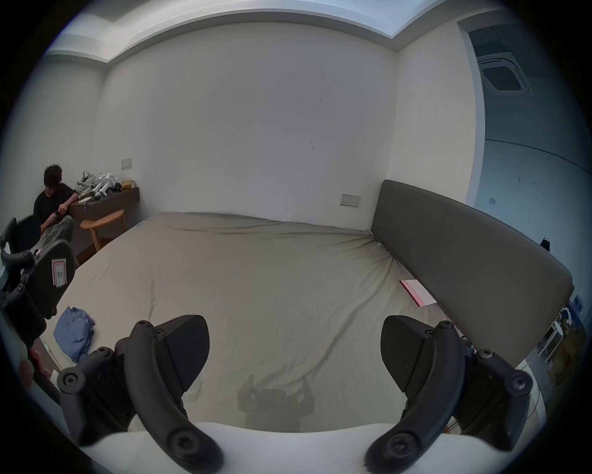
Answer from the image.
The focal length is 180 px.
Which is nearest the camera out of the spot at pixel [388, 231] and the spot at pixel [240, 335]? Weighing the spot at pixel [388, 231] against the spot at pixel [240, 335] for camera distance, the nearer is the spot at pixel [240, 335].
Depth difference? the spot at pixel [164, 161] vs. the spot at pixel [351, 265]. The depth of the spot at pixel [164, 161] exceeds that of the spot at pixel [351, 265] by 19.8cm.
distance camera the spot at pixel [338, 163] Along the camera's viewing axis, the spot at pixel [338, 163] is 129.8cm out.
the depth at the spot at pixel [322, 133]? The distance between the lens and the spot at pixel [322, 133] is 119.2cm.
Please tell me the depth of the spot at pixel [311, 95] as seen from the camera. Relative to the camera, the spot at pixel [311, 95] sits at a depth of 105.5cm.
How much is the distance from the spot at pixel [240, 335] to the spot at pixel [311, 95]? From the spot at pixel [240, 335] to the spot at pixel [311, 95] it is 154.5cm.
